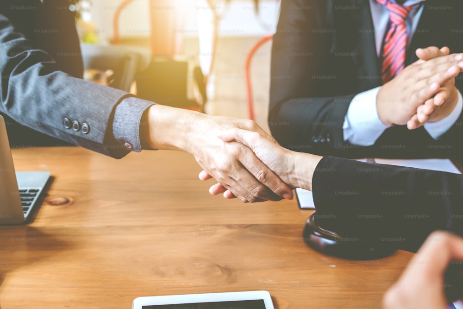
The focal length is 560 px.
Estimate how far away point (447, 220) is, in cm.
64.0
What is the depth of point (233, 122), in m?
0.798
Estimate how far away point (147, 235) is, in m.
0.688
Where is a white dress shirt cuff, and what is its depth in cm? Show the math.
Location: (363, 119)
Endpoints: (359, 145), (367, 90)
Apparent size = √((367 − 359)² + (145 − 90)²) = 56 px
True size ≈ 9.5 cm
Depth = focal length × true size / apparent size = 560 × 9.5 / 56 = 95.0 cm
